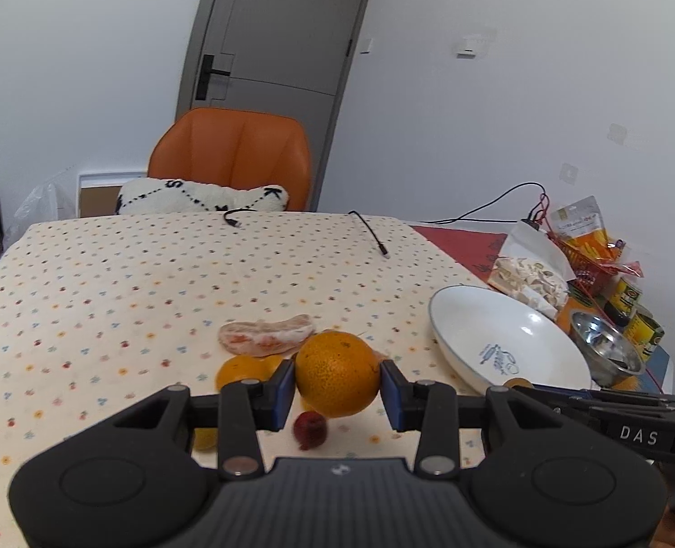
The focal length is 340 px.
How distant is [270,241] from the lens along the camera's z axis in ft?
1.57

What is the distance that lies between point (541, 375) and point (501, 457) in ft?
1.11

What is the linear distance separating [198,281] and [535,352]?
40.0 cm

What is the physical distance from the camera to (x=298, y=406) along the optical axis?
0.765ft

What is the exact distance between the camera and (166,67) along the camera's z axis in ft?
3.98

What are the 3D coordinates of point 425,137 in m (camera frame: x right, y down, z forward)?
(0.352, -0.550, 1.242)

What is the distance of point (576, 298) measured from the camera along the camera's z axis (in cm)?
60.8

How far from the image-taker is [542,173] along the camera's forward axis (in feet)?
2.75

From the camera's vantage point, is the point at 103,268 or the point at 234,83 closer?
the point at 103,268

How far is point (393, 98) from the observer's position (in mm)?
1377

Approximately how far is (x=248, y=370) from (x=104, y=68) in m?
1.67

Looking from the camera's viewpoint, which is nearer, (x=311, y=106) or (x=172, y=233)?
(x=172, y=233)

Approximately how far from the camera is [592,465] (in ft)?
0.15

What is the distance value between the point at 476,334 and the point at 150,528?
37.8 centimetres

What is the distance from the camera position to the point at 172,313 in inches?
11.36

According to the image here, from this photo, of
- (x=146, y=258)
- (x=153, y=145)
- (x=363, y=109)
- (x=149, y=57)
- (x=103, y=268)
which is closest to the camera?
(x=103, y=268)

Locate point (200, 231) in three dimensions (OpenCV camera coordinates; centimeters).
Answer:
(-19.9, -6.3, 45.8)

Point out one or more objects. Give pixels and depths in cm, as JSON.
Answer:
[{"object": "round white ceramic plate", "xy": [537, 329], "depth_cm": 36.8}, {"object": "big orange", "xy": [338, 373], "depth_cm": 13.6}]
